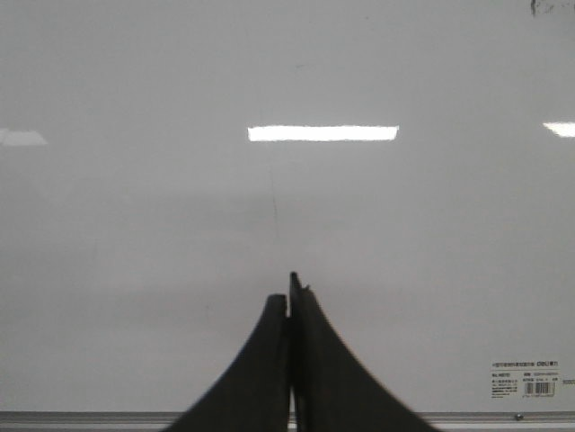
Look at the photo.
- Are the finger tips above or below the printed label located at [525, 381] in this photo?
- The finger tips appear above the printed label located at [525, 381] in the photo.
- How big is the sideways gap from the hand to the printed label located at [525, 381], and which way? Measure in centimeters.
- Probably 17.6 cm to the right.
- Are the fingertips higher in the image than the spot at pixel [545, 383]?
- Yes.
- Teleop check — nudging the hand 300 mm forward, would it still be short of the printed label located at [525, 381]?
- No
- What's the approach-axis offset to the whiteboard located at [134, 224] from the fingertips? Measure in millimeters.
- Still 198 mm.
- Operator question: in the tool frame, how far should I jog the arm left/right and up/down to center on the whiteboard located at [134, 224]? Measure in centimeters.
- Move the gripper 11.3 cm to the left and 5.5 cm down.
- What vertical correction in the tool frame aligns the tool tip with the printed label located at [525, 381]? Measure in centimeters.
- Move 16.9 cm down.
